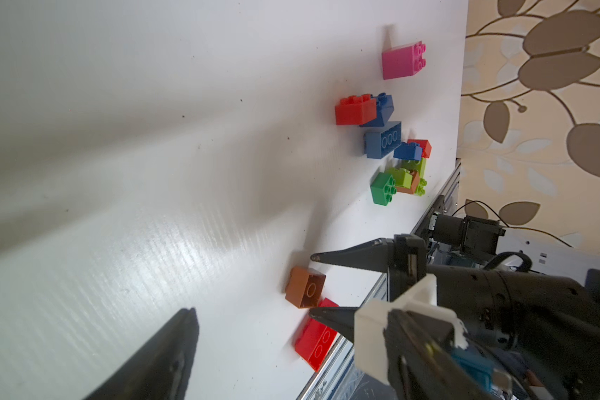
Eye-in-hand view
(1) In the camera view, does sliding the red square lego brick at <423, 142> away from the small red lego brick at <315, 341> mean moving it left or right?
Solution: right
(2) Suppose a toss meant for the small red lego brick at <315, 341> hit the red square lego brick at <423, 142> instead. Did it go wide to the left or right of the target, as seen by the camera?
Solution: right
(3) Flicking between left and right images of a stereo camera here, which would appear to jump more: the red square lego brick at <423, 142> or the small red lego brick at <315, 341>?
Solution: the small red lego brick
